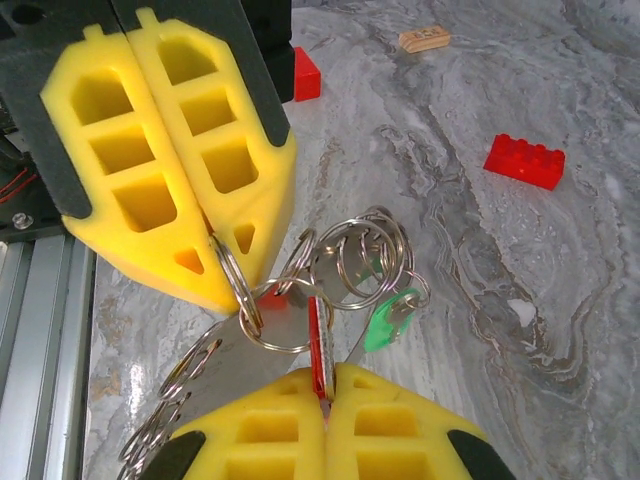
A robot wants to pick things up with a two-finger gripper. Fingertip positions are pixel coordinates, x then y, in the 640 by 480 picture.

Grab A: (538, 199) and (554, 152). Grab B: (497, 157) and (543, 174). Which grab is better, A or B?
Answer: A

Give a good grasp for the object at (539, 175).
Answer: [[479, 147], [563, 190]]

